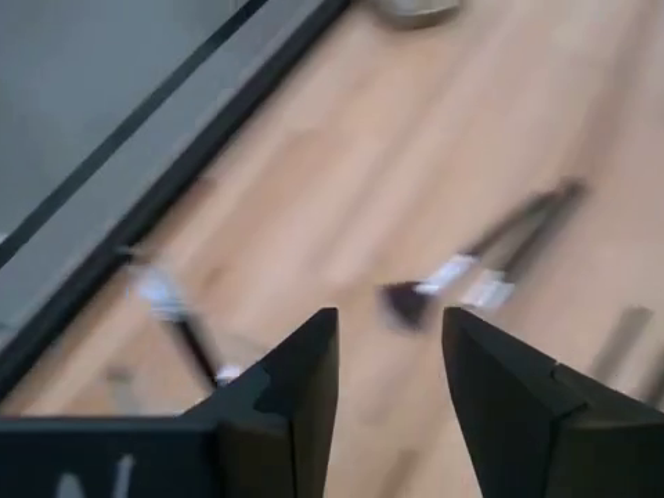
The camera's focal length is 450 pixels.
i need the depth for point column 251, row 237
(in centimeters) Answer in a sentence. Point column 251, row 237 has a depth from the camera of 34.0 cm.
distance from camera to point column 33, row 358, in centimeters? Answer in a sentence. From the lens, point column 33, row 358 is about 31.2 cm away.
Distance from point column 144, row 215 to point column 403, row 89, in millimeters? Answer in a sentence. distance from point column 403, row 89 to point column 144, row 215 is roughly 237 mm
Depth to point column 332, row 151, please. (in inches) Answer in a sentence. The camera sees point column 332, row 151 at a depth of 14.5 in.
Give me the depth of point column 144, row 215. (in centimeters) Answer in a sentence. The depth of point column 144, row 215 is 34.4 cm.
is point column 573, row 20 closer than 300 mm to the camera Nope
